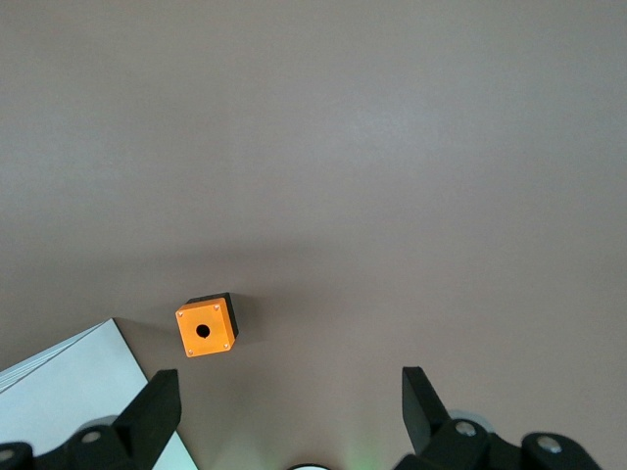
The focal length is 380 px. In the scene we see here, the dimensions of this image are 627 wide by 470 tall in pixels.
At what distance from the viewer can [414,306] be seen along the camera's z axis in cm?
64.0

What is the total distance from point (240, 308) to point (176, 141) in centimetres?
29.5

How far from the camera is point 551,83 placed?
0.579 meters

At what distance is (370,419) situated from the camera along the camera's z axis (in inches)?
26.58

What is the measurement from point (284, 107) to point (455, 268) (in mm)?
382

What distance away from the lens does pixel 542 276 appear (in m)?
0.627

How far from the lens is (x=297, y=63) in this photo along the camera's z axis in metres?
0.583

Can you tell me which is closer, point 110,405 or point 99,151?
point 110,405

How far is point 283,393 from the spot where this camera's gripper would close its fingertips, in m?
0.554

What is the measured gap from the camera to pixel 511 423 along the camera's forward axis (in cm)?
67.0

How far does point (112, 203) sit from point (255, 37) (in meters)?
0.353

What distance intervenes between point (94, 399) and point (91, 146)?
388mm

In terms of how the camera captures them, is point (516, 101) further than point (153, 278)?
No

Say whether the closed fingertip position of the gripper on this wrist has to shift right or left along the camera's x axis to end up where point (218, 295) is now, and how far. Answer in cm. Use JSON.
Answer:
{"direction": "left", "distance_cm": 15.3}

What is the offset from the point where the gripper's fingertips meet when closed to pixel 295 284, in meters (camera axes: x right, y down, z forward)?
(-0.024, 0.021, 0.475)

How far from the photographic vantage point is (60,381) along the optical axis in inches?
19.24

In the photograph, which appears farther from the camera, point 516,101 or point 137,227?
point 137,227

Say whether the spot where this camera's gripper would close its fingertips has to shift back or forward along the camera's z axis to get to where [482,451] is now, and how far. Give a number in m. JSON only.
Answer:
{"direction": "back", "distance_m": 0.068}

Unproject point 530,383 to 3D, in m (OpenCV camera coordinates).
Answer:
(0.375, 0.257, 0.657)

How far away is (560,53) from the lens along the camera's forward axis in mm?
571

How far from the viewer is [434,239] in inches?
24.47

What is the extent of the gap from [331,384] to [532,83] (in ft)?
1.935

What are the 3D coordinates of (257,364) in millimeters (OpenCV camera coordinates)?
(-103, 225, 663)

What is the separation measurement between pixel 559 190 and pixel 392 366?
1.314 ft

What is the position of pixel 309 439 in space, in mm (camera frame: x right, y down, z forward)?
(-12, 368, 685)
